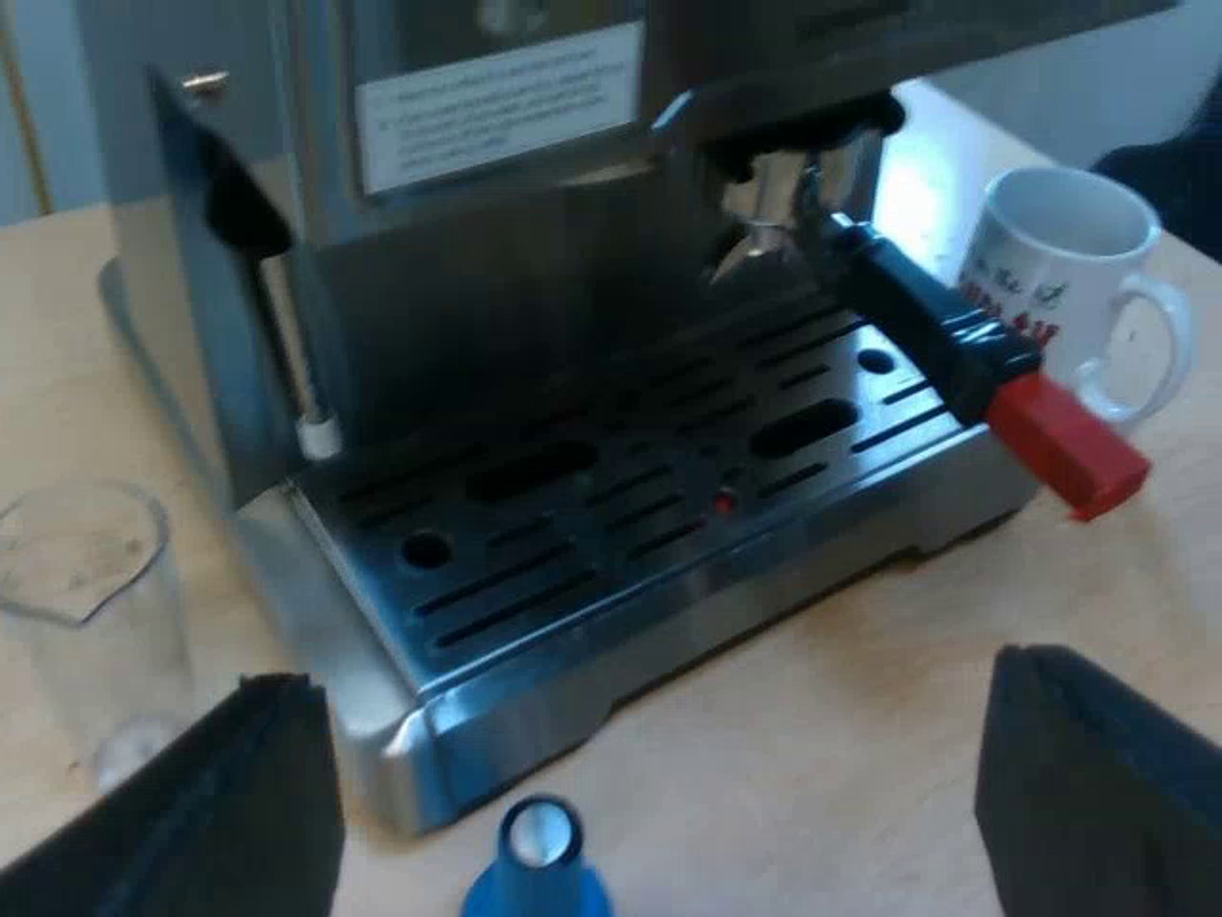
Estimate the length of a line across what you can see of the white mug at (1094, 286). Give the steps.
Physical size ~ 12.7 cm
Opposite edges: (991, 182), (1184, 376)
Apparent size = sqrt((1184 - 991)**2 + (376 - 182)**2) = 274 px
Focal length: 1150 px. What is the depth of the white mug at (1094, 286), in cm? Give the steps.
Distance = focal length * physical size / apparent size = 1150 * 12.7 / 274 = 53.3 cm
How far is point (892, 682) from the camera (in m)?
0.467
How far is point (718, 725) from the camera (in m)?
0.446
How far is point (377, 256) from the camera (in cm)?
39.9
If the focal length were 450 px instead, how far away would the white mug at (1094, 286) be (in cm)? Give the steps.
Distance = focal length * physical size / apparent size = 450 * 12.7 / 274 = 20.9 cm
